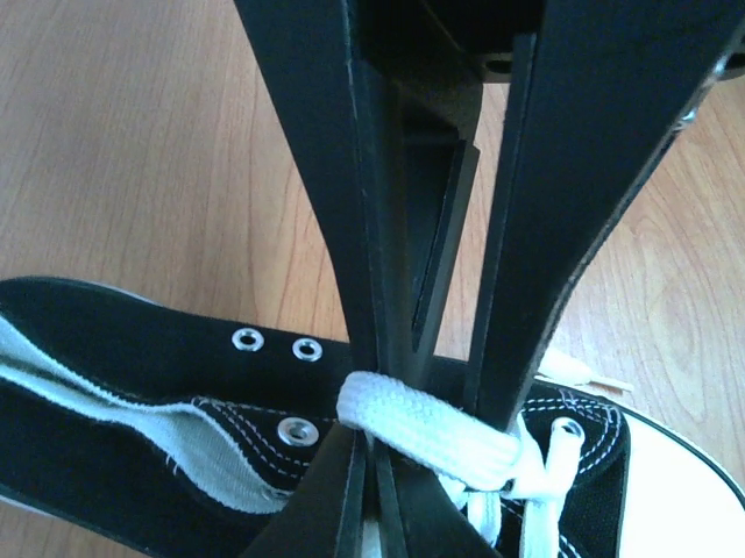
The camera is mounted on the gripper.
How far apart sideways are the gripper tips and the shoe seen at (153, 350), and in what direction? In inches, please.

left: 2.3

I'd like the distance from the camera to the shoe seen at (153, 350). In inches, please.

4.8

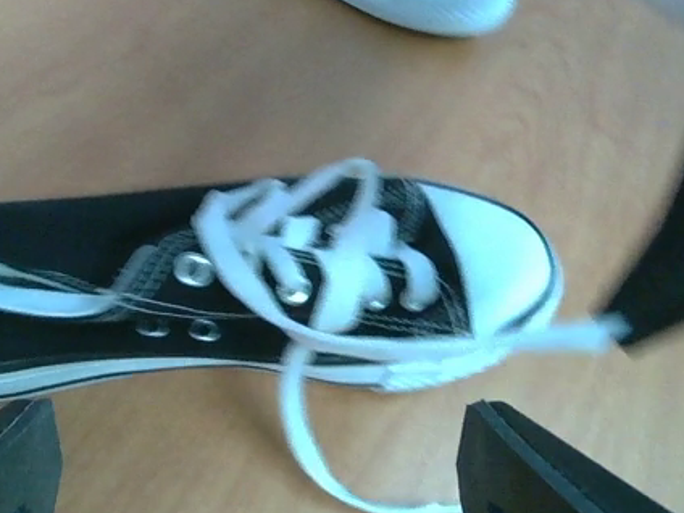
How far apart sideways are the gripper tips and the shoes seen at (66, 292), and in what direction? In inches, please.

left: 2.3

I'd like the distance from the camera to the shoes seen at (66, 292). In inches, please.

7.5

